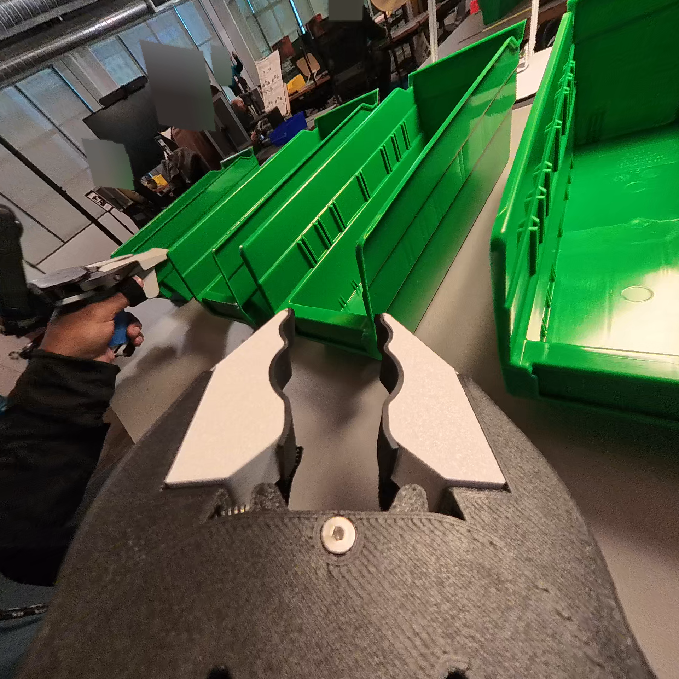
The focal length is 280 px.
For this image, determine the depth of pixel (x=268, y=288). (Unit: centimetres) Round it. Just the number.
21

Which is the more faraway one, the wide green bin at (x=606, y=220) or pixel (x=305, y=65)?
pixel (x=305, y=65)

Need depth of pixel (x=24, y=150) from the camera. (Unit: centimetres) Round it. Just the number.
432

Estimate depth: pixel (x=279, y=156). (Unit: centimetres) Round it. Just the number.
35

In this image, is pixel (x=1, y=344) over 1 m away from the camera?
Yes.

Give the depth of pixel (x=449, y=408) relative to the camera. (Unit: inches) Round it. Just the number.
3

